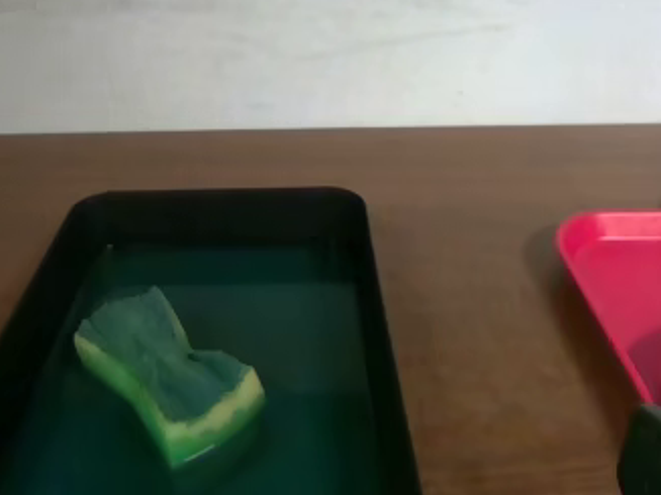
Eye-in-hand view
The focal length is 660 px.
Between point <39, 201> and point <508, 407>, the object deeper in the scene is point <39, 201>.
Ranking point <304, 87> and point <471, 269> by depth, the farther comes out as point <304, 87>.
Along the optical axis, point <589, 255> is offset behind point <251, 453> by 13.7 cm.
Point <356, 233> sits 42.8 cm from the camera.
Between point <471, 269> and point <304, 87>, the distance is 25.9 cm.
